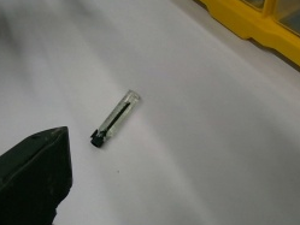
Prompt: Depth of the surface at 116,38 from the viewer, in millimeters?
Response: 273mm.

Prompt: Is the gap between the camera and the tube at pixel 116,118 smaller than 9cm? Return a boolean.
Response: False

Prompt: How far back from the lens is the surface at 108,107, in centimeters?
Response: 21.8cm.

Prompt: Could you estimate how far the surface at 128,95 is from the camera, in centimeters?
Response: 21.1cm.

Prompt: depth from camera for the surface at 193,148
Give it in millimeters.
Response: 182mm.

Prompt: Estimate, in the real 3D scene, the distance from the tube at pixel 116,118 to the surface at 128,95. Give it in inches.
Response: 0.9in.

